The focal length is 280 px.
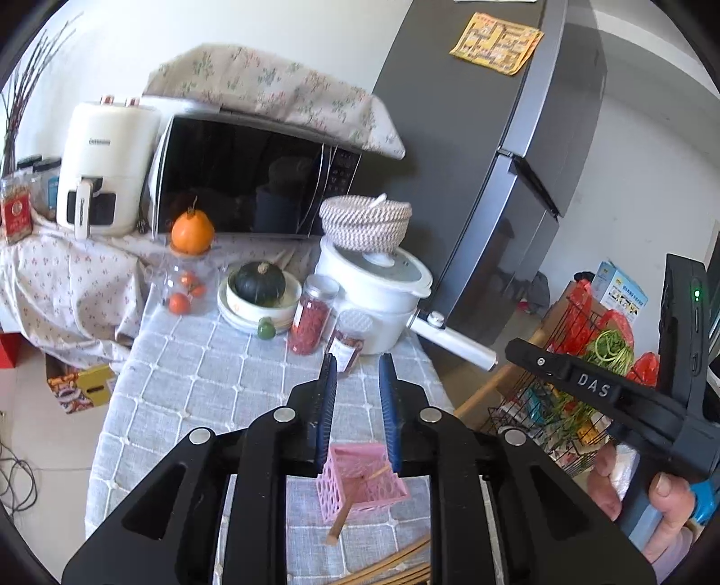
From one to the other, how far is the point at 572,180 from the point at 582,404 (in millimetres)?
1015

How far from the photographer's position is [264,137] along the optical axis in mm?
472

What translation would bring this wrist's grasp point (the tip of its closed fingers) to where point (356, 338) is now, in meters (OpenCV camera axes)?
(-0.006, 0.037, 0.318)

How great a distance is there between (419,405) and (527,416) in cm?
65.4

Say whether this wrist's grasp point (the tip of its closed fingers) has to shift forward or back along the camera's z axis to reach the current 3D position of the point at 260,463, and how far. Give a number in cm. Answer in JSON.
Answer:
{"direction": "back", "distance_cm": 7.5}

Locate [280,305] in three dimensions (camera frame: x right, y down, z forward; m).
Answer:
(-0.148, 0.021, 0.502)

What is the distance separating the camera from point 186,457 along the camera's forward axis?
0.052 m

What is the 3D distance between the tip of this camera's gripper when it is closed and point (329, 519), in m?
0.256

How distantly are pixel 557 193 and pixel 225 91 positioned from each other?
1073 mm

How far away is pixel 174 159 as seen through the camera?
1.266 feet

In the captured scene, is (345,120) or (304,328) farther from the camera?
(345,120)

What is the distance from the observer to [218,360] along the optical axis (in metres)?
0.420

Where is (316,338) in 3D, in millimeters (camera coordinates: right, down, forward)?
(-79, 81, 499)

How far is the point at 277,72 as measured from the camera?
0.383m

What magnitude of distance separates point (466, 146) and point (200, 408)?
797mm

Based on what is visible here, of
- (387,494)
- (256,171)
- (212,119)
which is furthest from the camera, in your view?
(256,171)

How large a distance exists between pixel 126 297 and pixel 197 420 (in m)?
0.357

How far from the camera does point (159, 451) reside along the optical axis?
245 mm

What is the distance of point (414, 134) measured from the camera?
0.720m

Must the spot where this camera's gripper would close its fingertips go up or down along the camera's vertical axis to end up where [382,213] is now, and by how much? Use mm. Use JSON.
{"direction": "up", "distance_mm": 173}

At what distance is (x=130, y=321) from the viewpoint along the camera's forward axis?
468 millimetres

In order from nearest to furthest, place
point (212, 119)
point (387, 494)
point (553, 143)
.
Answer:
point (387, 494) → point (212, 119) → point (553, 143)

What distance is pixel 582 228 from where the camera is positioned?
2.048 meters

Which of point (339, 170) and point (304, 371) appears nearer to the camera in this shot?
point (304, 371)

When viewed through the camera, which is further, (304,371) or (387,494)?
(304,371)

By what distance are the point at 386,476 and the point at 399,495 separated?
34 millimetres

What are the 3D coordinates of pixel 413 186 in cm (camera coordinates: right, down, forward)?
(15.5, -30.9, 74.7)
